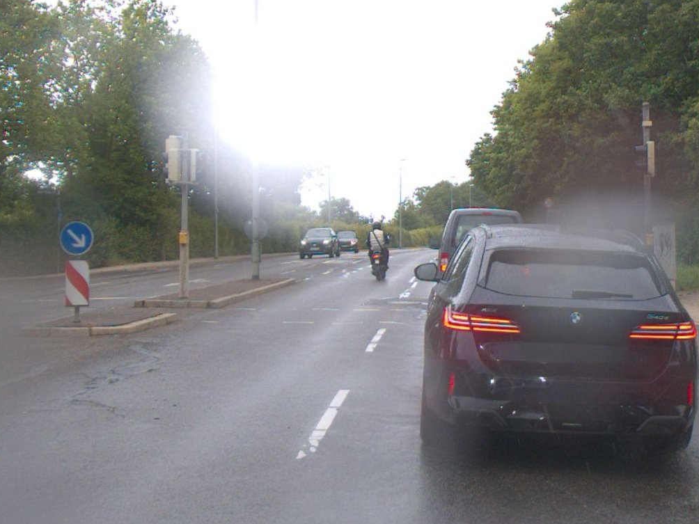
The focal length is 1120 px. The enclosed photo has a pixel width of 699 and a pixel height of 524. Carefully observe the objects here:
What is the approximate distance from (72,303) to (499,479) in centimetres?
999

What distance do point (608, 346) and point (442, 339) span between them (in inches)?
39.2

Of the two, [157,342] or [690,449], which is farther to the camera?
[157,342]

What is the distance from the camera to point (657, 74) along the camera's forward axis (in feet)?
137

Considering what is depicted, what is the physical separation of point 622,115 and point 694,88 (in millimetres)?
3600

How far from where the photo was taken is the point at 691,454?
6.60 metres

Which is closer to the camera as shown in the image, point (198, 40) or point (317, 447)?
point (317, 447)

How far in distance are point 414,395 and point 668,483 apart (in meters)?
1.60

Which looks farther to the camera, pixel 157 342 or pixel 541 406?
pixel 157 342

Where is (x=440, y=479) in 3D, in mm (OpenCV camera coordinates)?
(539, 1219, 6657)

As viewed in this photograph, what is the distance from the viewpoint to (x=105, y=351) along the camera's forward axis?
13200mm

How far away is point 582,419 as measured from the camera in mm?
6595

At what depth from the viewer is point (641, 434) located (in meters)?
6.55

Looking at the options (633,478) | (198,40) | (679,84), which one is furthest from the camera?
(198,40)

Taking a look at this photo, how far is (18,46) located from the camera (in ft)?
150

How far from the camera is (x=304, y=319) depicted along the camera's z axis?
59.2 ft

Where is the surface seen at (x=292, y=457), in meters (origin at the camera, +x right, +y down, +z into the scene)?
(-0.36, 1.18, 7.26)

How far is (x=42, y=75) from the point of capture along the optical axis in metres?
47.9

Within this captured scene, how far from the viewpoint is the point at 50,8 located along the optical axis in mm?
47408

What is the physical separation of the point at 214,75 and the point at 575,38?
22.6 m

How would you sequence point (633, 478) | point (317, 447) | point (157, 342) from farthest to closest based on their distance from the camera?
point (157, 342) > point (317, 447) > point (633, 478)

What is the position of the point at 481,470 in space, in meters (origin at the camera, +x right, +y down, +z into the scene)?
(0.78, 1.17, 6.64)

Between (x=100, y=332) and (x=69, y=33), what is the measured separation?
44.1 m
